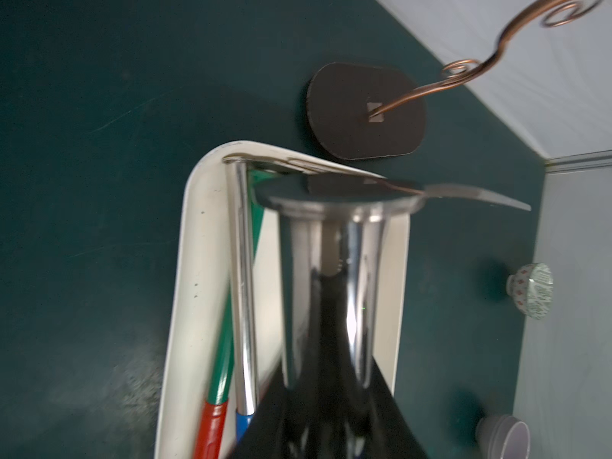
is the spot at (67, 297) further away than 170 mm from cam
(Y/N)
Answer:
Y
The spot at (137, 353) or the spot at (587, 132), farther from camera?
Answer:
The spot at (587, 132)
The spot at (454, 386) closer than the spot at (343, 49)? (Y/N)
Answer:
N
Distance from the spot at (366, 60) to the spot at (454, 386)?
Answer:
572 mm
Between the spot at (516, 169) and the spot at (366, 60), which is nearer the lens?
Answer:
The spot at (366, 60)
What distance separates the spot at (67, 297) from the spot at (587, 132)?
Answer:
921 mm
